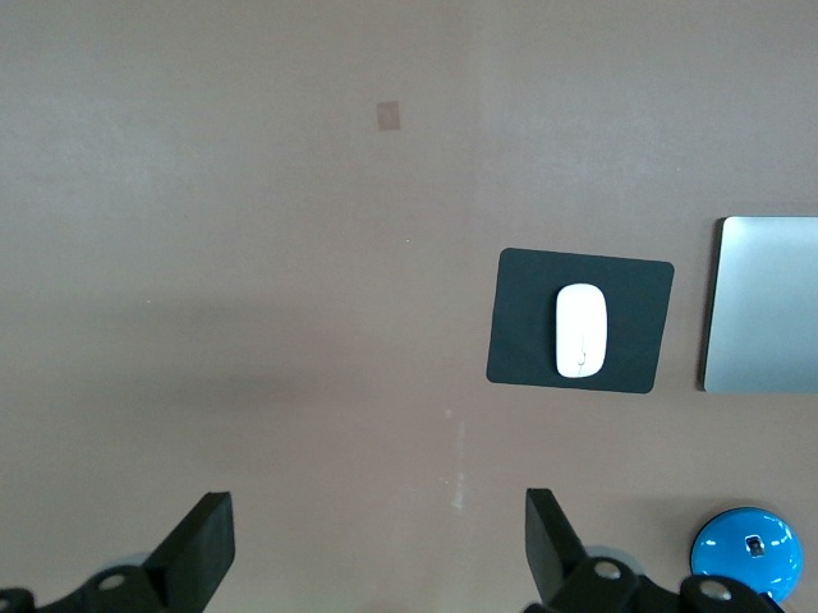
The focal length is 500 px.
Q1. How wide do my fingers need to spread to hold the mouse? Give it in cm. Roughly is fine.
A1. Approximately 6cm

Q2. Need to know how long the mouse is before moving on. Give it in cm. Roughly is fine.
A2. Approximately 11cm

Q3. What's the depth to the mouse? Give it in cm. Roughly is fine.
A3. Approximately 56cm

